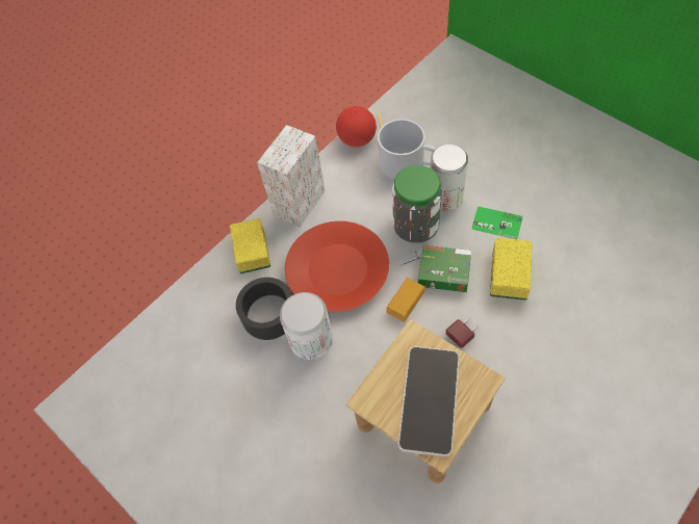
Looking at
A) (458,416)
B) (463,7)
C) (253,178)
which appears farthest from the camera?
(253,178)

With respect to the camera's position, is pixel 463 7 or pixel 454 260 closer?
pixel 454 260

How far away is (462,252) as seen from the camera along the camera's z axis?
112.9cm

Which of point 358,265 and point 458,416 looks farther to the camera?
point 358,265

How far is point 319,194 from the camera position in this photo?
1236 mm

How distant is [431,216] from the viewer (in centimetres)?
111.1

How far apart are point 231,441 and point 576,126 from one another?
2.950ft

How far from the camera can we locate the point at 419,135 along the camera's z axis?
4.065ft

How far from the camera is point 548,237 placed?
116.3 cm

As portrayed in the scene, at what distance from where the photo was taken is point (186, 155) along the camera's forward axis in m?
2.144

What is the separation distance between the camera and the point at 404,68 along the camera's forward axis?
2.279 m

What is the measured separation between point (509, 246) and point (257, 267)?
45.0 centimetres

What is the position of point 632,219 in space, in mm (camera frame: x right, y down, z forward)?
(524, -78, 1169)

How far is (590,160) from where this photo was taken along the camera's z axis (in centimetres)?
124.5

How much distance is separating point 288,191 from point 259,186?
0.958 meters

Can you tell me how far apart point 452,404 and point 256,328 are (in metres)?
0.353

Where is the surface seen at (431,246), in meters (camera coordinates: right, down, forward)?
(0.146, -0.027, 1.140)
